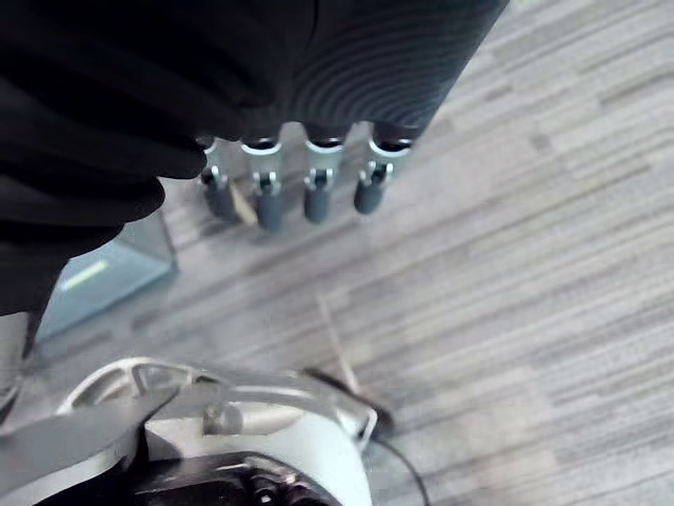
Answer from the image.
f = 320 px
> How far away does the surface at (498, 74) sit from the point where this was shot? (in centimeters) Round it.
63 centimeters
> For this image, determine the depth of the surface at (602, 430). (in centimeters) Round it.
48 centimeters
> how about the surface at (618, 255), is it farther than 40 centimeters from the camera
yes
